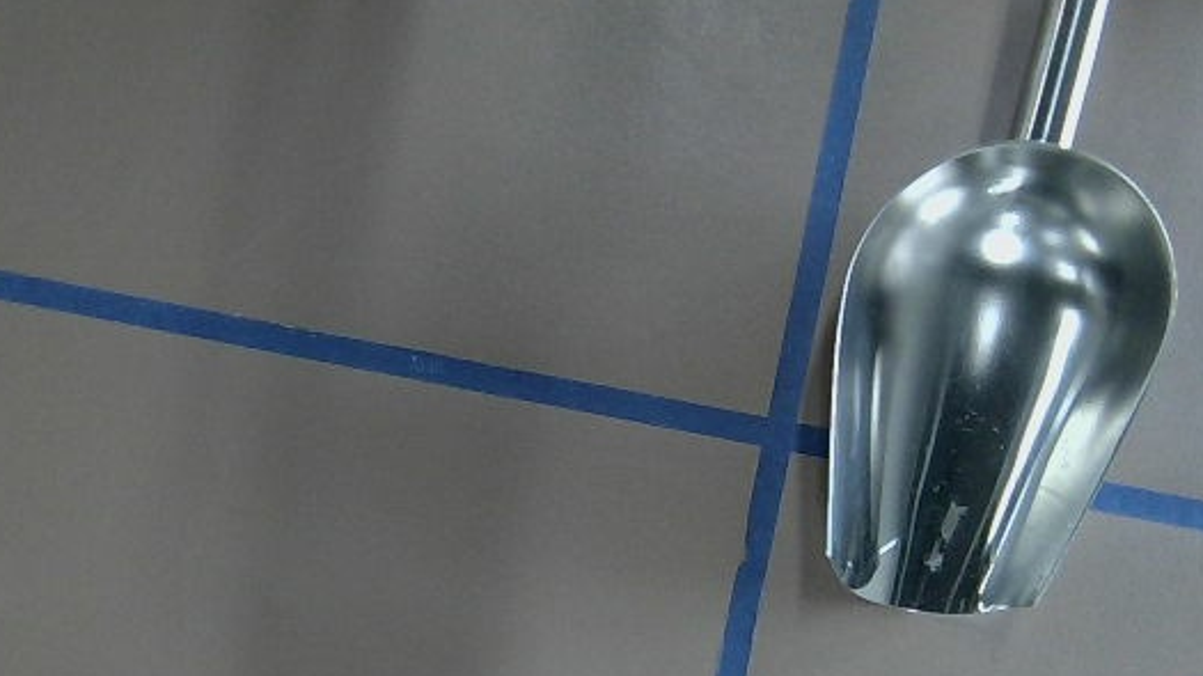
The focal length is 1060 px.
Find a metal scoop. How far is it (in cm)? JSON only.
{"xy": [1009, 289], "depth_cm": 32.6}
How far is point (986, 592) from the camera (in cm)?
33.7
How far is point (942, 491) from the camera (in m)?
0.34
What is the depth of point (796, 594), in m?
0.36
